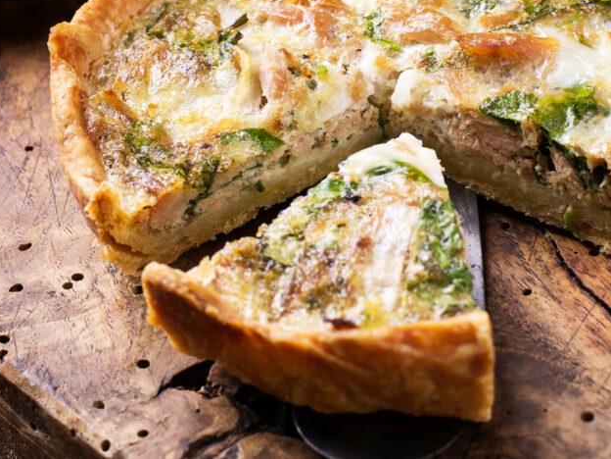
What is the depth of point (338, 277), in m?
0.37
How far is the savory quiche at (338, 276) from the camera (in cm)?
37.8
